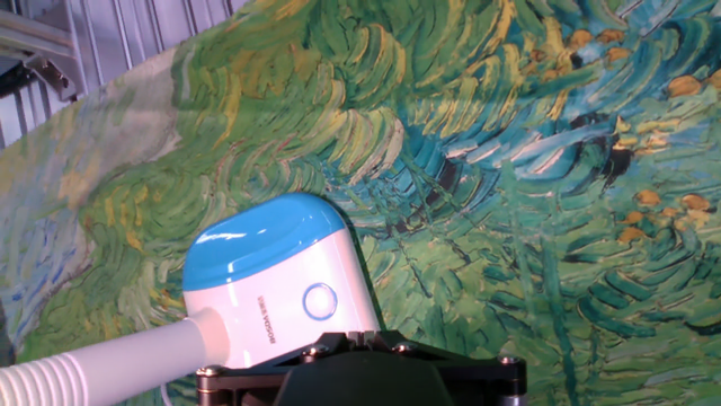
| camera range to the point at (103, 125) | 49.0 centimetres |
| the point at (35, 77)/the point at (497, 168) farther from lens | the point at (35, 77) |
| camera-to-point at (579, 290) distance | 32.2 centimetres |
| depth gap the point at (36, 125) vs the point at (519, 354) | 19.4 centimetres |
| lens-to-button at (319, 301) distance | 36.2 centimetres |
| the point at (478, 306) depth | 34.6 centimetres |
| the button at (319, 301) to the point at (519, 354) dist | 14.0 centimetres |
